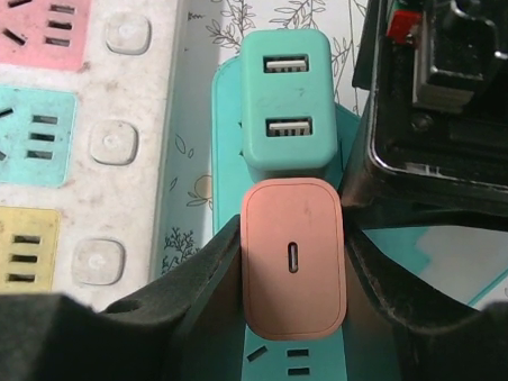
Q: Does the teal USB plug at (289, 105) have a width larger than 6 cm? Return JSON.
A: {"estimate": false}
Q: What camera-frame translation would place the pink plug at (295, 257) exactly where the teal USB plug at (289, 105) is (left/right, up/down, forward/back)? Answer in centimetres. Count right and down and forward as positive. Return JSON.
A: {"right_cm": -0.1, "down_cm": -4.0, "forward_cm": -0.1}
